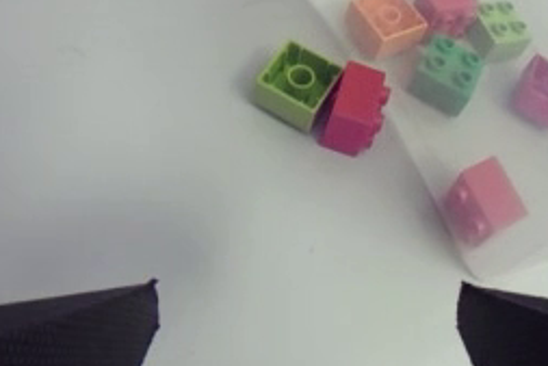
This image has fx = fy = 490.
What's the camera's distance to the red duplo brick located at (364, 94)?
Estimated at 22.2 cm.

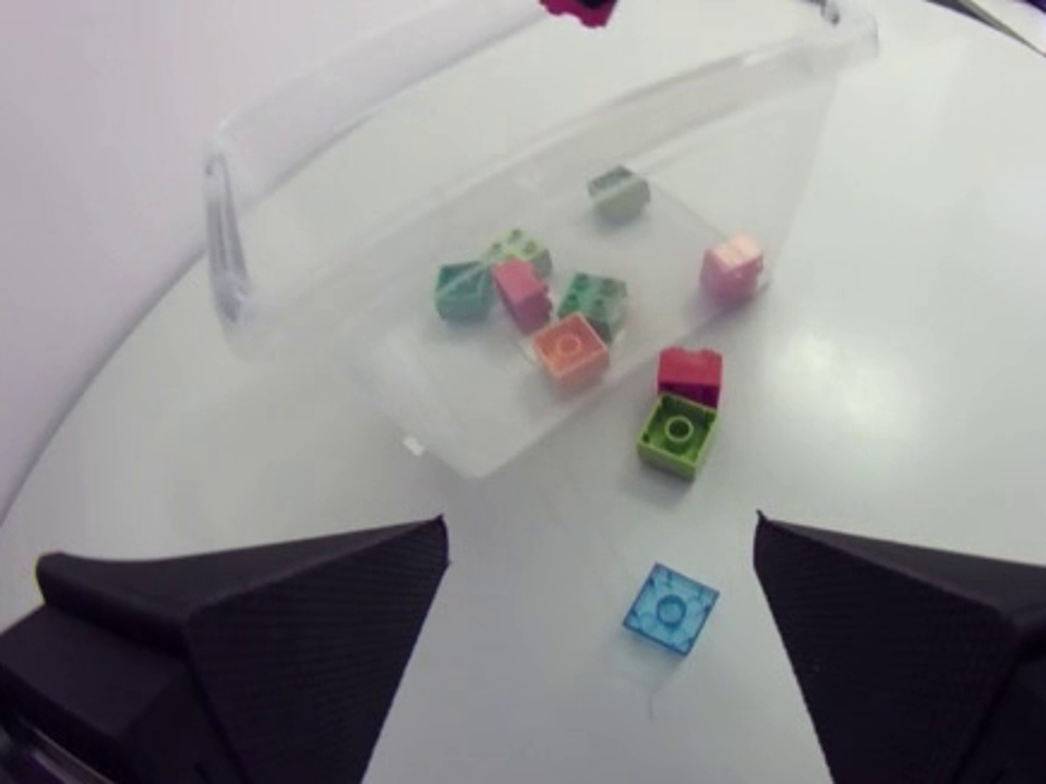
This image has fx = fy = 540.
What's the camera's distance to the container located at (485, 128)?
Estimated at 29.5 cm.

